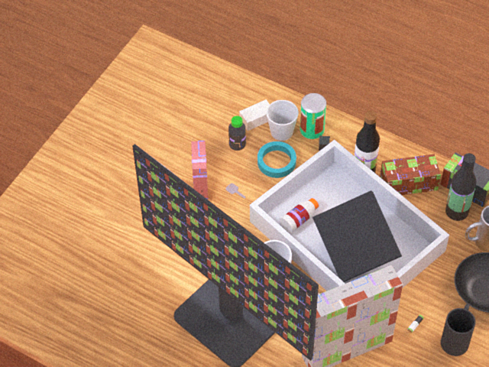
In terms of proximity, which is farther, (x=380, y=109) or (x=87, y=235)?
(x=380, y=109)

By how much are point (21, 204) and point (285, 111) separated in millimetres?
736

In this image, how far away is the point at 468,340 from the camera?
2936 millimetres

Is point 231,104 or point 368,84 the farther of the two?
point 368,84

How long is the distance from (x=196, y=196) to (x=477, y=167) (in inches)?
34.42

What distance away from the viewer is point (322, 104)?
3.268 m

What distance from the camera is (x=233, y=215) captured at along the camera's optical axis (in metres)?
3.218

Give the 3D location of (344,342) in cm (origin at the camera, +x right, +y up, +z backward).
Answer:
(23.2, -36.8, -289.5)

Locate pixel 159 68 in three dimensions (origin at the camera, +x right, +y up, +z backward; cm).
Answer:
(-23.8, 32.1, -350.1)

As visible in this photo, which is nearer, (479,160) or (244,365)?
(244,365)

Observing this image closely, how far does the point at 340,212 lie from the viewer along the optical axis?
3.051 meters

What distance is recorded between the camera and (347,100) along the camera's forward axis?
13.861ft

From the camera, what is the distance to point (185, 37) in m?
4.393

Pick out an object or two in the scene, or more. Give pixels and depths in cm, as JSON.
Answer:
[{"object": "can", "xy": [312, 115], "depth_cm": 326.7}, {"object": "box", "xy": [199, 167], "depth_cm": 309.2}]

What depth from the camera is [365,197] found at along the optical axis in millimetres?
3042

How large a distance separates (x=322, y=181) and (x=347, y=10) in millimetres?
1345

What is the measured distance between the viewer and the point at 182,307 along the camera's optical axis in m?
3.053

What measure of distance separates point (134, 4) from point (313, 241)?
5.370 feet
